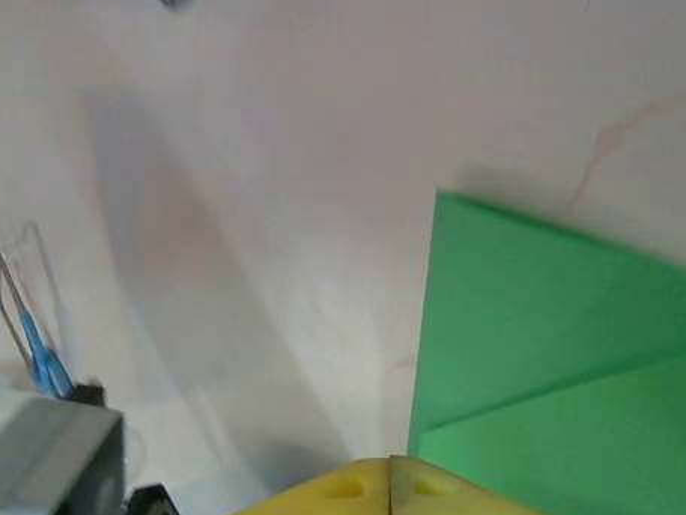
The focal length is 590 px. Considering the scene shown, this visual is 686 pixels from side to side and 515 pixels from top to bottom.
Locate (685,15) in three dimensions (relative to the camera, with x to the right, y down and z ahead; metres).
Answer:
(0.054, -0.038, 0.090)

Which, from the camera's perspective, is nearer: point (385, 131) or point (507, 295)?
point (507, 295)

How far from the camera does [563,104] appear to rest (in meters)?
0.109

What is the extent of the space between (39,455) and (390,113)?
0.371 ft

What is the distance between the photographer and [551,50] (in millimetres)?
109

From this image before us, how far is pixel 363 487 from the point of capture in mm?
79

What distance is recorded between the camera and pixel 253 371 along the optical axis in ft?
0.753

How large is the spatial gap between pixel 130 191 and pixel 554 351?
24.9 centimetres

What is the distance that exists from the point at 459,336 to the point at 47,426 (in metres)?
0.100

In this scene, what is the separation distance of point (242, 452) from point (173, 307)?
0.257 feet

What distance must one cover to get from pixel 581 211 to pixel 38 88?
1.367 ft

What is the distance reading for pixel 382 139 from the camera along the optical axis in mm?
150

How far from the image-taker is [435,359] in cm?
14.7

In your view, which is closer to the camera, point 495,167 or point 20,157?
point 495,167

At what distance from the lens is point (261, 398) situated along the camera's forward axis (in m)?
0.229

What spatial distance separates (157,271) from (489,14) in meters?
0.222

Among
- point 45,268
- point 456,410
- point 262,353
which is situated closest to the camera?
point 456,410

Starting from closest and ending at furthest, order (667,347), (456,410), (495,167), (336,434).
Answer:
(667,347) → (495,167) → (456,410) → (336,434)

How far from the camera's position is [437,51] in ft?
0.432

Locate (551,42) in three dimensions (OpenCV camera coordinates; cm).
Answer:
(3.9, -4.0, 10.9)

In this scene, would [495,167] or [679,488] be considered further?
[495,167]

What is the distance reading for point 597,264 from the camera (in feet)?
0.354

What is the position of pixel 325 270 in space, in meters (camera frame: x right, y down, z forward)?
(-0.005, 0.004, 0.180)
